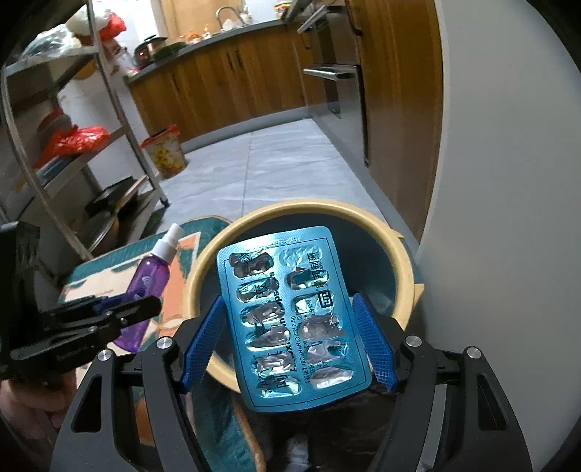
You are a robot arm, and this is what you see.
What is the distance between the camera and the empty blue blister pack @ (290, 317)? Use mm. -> 107
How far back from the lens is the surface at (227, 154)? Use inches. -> 50.4
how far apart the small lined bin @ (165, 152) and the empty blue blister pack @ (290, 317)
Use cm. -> 141.3
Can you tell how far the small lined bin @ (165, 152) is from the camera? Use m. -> 1.160
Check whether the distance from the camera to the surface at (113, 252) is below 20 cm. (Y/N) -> N
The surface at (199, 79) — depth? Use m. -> 1.179
